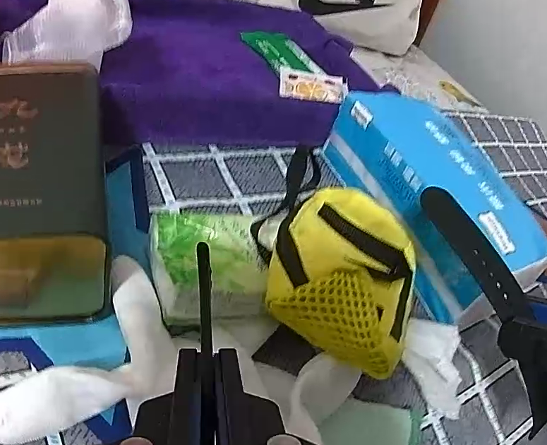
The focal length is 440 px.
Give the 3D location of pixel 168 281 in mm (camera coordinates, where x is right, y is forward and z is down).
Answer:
(-42, 170, 24)

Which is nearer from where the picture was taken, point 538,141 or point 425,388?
point 425,388

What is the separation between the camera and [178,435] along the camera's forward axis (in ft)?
0.248

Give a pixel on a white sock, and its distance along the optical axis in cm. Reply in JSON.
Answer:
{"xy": [63, 400], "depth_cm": 13.0}

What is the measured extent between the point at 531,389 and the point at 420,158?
14.4cm

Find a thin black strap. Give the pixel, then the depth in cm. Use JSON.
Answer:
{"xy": [297, 175], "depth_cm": 28.2}

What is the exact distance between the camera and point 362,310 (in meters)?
0.161

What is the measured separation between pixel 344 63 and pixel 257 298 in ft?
0.944

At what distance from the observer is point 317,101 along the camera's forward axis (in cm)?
29.3

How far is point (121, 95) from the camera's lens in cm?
23.3

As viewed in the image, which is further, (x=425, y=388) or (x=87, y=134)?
(x=425, y=388)

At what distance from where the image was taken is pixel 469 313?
0.226 metres

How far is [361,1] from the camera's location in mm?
477

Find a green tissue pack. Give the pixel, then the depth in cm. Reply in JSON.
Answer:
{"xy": [179, 260], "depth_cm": 17.8}

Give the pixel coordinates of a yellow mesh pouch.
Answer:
[342,287]

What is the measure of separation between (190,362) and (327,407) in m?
0.088

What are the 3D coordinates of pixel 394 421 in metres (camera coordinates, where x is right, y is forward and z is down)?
(0.060, 0.184, 0.091)

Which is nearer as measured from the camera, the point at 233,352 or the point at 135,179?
the point at 233,352

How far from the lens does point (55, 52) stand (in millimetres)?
244

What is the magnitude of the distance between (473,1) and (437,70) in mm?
217

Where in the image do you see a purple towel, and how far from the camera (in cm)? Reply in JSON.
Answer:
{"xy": [212, 72], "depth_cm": 34.8}

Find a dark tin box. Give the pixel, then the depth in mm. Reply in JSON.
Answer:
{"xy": [7, 192], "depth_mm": 132}

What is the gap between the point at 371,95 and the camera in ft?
0.933
